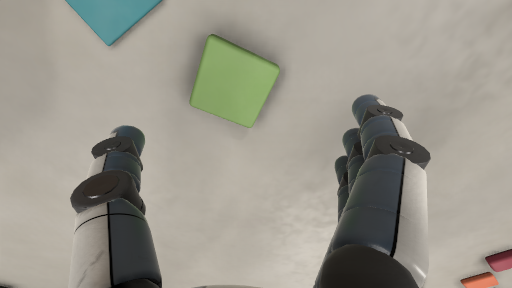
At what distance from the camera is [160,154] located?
327 mm

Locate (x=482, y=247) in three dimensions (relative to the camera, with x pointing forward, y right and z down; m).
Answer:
(0.502, 0.566, 0.258)

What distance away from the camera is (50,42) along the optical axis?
0.234 metres

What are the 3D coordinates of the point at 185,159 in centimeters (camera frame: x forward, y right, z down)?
(33.4, -11.7, 2.6)

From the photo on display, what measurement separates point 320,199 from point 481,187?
0.301 m

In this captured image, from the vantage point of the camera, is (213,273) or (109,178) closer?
(109,178)

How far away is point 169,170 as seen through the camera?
0.347m

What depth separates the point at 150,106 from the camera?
0.919 feet

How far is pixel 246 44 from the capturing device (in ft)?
0.778

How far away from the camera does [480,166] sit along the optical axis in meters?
0.350

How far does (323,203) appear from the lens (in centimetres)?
40.1

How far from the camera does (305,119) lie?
0.294 m

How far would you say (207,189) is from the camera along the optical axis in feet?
1.229

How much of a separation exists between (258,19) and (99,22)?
0.568 ft

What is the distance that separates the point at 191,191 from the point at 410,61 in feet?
1.274

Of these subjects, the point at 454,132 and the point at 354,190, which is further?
the point at 454,132

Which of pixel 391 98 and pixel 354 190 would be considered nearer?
pixel 354 190

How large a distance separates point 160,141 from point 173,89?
0.091m

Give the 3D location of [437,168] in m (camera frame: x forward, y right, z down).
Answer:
(0.351, 0.317, 0.043)

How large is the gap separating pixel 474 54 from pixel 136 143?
1.238 feet

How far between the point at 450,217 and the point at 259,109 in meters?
0.490

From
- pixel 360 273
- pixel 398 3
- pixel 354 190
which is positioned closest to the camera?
pixel 360 273

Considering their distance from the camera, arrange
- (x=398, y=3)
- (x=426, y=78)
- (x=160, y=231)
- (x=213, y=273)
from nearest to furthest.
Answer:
(x=398, y=3)
(x=426, y=78)
(x=160, y=231)
(x=213, y=273)
